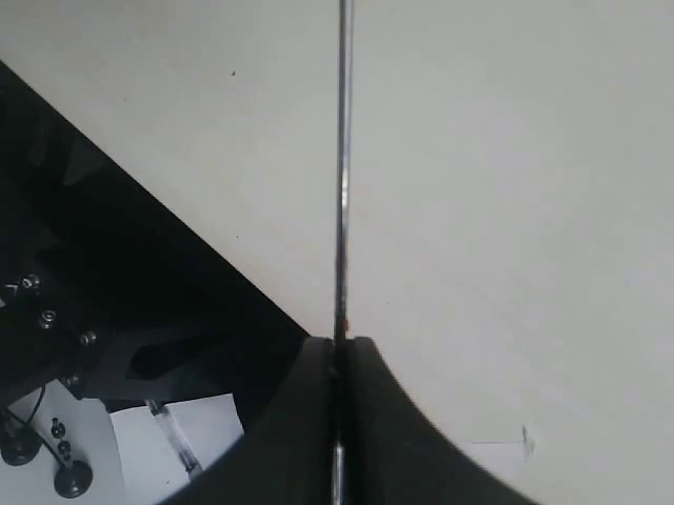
Would you say the spot at (249, 355) or the spot at (266, 150) is farther from the camera? Tell me briefly.
Answer: The spot at (249, 355) sits farther back.
Compute the depth difference, the spot at (501, 443) minus the spot at (563, 25). [inches] Tell me briefly.
Answer: Approximately 2.1 inches.
If I drew a straight line from the spot at (249, 355) to the spot at (455, 354), how long would it be? [inches] Tell me briefly.
Answer: My estimate is 6.7 inches.
